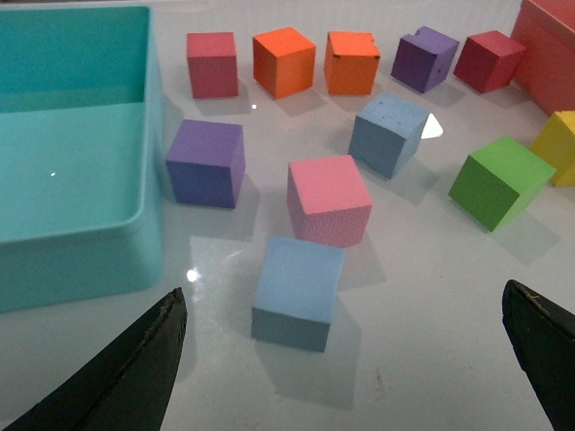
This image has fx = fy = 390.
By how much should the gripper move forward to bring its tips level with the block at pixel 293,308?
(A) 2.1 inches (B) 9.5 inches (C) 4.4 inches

(C)

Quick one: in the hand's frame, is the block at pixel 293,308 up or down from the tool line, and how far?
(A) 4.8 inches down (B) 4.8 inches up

(A)

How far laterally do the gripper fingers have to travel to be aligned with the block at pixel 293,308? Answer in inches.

0.5 inches left

